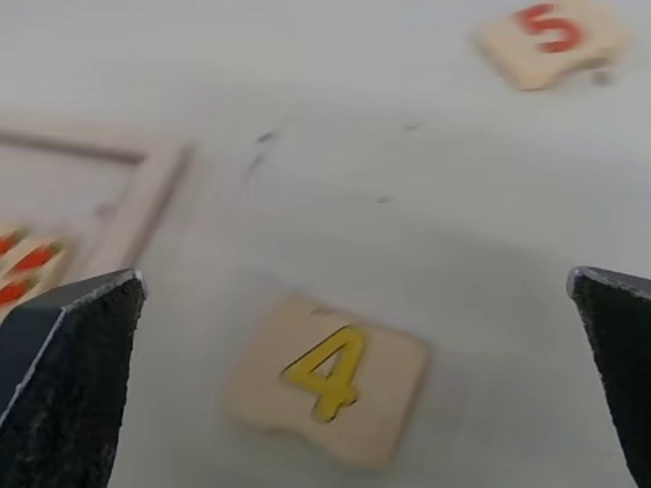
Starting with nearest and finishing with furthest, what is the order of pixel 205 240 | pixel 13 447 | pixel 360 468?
pixel 13 447
pixel 360 468
pixel 205 240

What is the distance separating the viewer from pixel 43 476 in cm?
6.3

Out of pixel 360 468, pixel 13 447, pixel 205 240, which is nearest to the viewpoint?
pixel 13 447

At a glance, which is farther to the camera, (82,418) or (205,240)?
(205,240)

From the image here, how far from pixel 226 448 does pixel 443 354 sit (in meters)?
0.05

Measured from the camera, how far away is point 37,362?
0.06 meters

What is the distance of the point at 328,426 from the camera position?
119 millimetres

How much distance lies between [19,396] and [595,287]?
7.9cm

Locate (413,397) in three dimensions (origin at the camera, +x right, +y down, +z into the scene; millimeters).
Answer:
(17, 30, 122)

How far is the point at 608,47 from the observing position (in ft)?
0.57

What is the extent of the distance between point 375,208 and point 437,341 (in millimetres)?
37

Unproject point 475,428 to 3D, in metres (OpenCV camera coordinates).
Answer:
(0.028, 0.034, 0.117)

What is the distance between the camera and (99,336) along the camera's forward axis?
80 mm

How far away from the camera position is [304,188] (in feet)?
0.51

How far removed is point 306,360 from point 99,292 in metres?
0.06

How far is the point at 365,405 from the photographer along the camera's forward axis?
12.1cm

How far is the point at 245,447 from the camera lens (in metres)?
0.12

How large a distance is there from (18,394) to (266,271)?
0.08 meters

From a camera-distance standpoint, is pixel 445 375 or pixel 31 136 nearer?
pixel 445 375

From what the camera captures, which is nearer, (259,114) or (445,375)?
(445,375)

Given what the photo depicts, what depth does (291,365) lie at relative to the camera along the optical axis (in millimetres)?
127

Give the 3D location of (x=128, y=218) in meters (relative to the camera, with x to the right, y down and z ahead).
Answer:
(-0.048, -0.006, 0.150)

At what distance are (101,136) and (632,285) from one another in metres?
0.14
